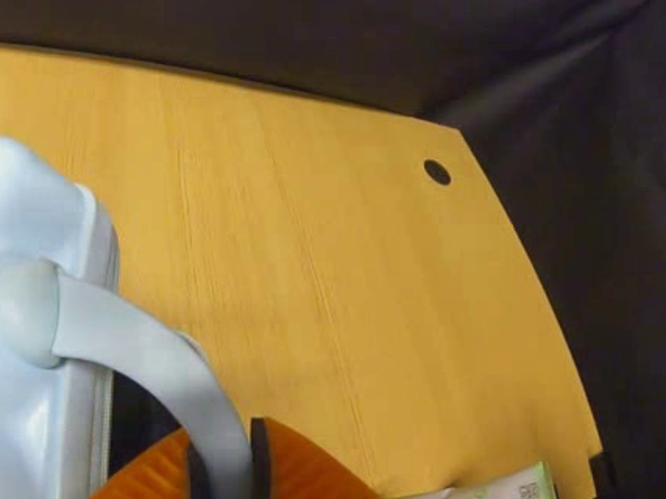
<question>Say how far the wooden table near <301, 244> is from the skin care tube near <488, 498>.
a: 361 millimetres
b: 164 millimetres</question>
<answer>a</answer>
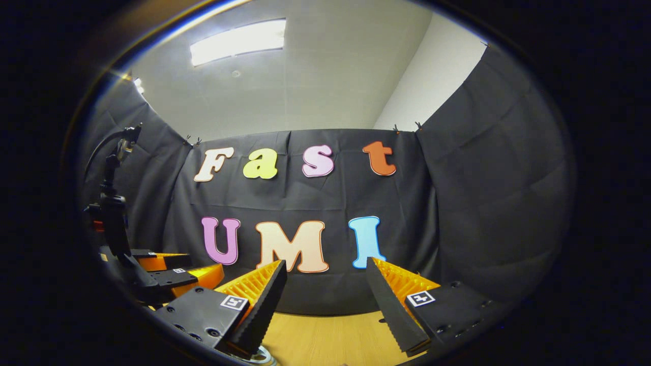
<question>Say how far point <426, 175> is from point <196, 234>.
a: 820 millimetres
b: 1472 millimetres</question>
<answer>b</answer>
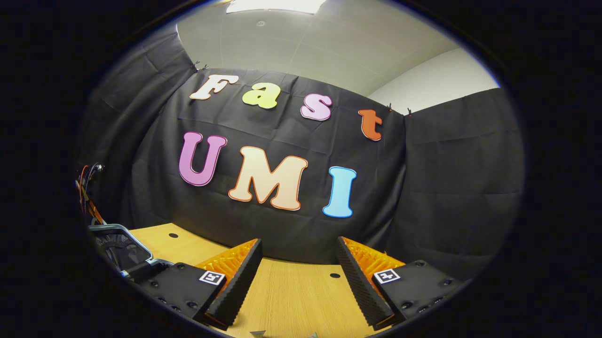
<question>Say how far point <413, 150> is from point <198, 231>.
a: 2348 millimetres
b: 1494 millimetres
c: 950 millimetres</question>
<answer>b</answer>
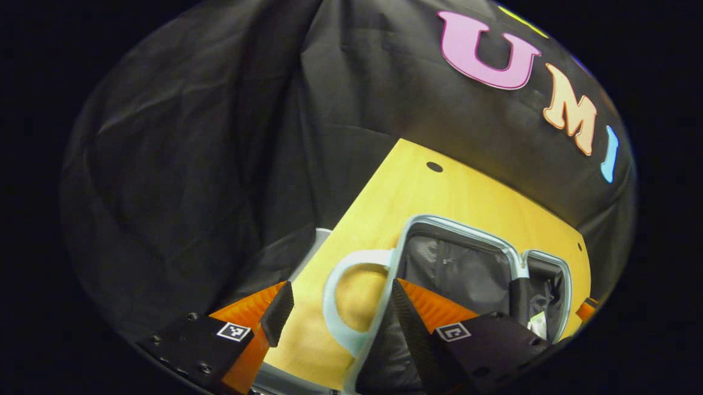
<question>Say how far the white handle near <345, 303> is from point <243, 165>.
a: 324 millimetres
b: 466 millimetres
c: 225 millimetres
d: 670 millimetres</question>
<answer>b</answer>
